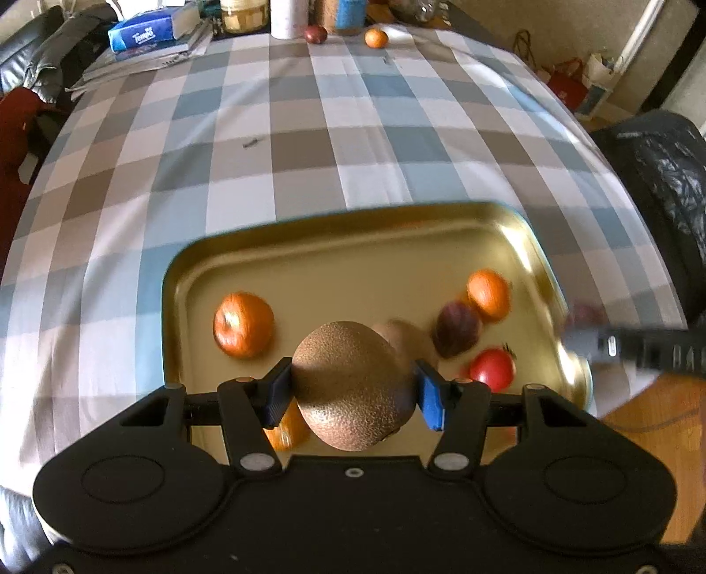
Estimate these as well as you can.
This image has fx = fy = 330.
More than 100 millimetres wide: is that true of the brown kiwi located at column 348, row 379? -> No.
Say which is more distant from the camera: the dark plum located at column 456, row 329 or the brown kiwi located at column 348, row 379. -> The dark plum.
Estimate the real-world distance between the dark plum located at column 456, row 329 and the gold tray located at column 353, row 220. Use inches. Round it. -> 5 inches.
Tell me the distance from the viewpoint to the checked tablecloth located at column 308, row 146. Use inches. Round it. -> 13 inches.
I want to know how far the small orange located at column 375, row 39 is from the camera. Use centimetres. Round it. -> 43 centimetres.
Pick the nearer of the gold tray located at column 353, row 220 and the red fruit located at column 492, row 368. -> The red fruit.
